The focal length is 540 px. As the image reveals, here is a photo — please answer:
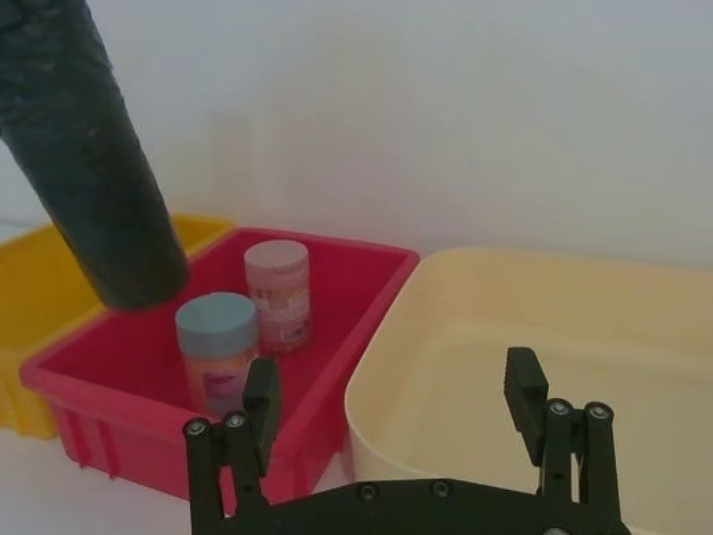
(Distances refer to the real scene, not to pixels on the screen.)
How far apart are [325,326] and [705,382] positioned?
295mm

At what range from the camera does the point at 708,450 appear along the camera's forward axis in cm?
32.9

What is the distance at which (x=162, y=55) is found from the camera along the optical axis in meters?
0.53

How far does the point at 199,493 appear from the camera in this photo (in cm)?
13.3

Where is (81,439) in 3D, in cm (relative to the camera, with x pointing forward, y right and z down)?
(31.9, -16.0, 10.0)

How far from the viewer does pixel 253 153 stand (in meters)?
0.53

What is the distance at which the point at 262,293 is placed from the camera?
407mm

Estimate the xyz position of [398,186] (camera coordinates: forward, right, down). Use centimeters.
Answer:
(48.8, 3.9, -7.4)

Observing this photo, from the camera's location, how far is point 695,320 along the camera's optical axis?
0.39 metres

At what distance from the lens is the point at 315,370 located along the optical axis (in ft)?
1.36

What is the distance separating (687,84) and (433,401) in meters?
0.28

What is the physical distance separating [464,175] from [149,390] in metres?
0.30

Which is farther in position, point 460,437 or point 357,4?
point 357,4

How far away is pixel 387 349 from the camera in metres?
0.34

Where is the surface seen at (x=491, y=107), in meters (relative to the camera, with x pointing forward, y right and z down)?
(0.419, 0.107, -0.127)

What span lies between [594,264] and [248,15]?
1.188 ft

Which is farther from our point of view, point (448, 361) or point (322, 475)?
point (448, 361)

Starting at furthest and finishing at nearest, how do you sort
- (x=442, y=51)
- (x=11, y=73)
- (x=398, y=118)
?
(x=398, y=118), (x=442, y=51), (x=11, y=73)

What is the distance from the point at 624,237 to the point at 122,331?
38.6 centimetres

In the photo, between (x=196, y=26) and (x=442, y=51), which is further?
(x=196, y=26)

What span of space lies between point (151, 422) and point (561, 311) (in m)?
0.31

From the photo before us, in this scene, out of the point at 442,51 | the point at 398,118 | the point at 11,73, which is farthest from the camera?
the point at 398,118

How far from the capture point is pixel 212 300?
349mm
